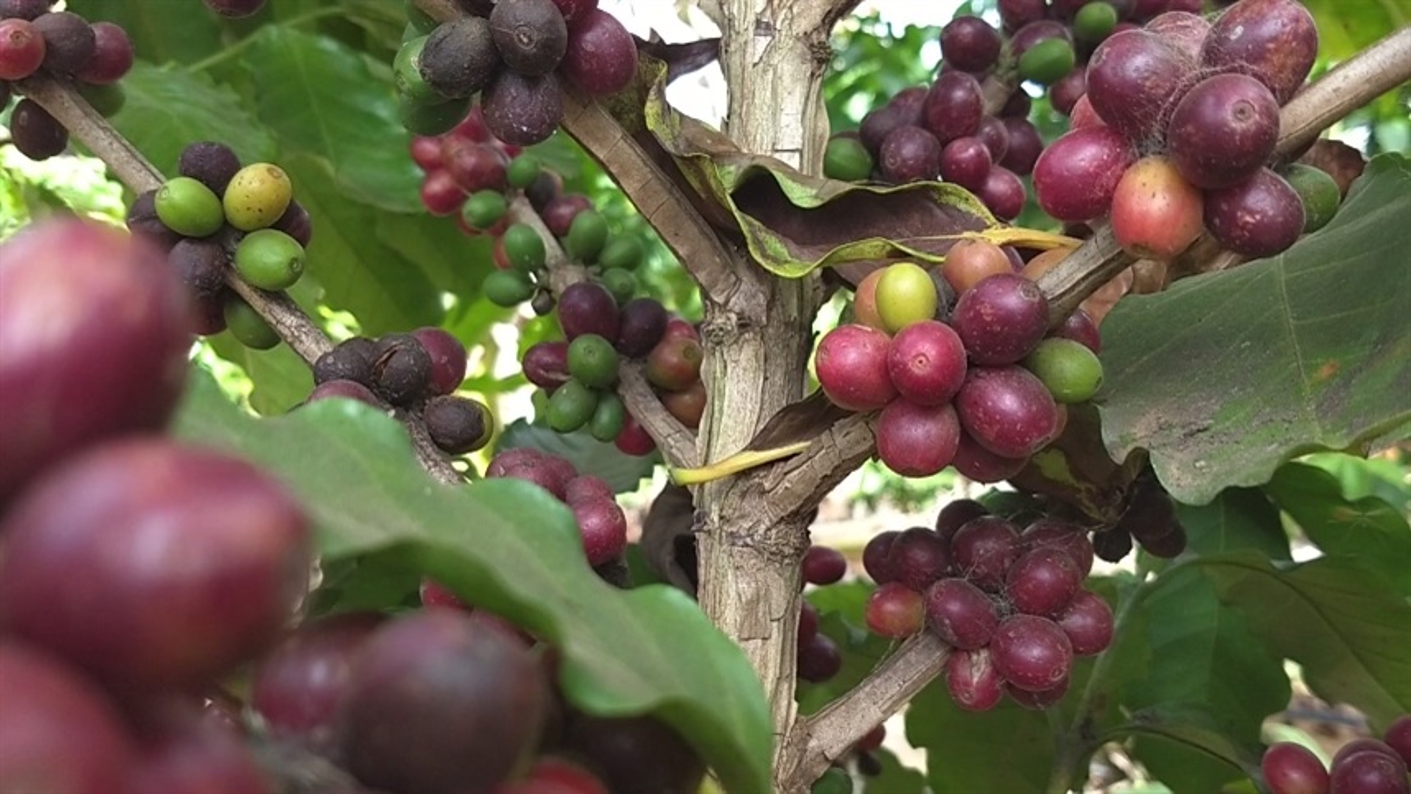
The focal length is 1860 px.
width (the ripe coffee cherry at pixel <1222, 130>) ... 1.4 cm
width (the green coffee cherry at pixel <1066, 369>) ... 1.1 cm
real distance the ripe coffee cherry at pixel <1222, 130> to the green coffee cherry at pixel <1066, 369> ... 4.5 cm
